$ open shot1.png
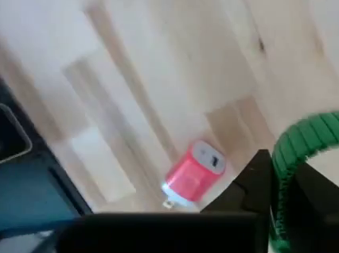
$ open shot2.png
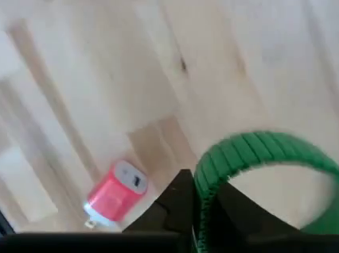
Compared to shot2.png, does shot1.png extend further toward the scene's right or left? left
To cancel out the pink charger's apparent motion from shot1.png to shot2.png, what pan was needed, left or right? left
